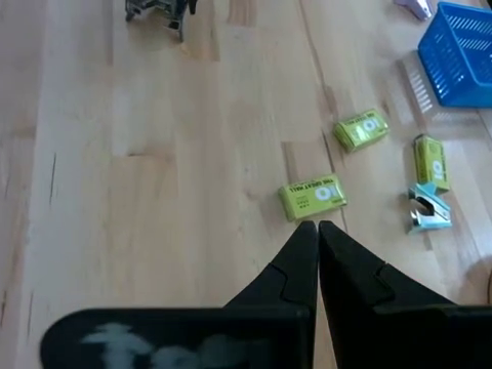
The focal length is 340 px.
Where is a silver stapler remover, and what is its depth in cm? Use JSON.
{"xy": [432, 218], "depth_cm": 29.9}
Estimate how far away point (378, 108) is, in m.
0.353
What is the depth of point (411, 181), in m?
0.330
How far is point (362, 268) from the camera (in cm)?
7.3
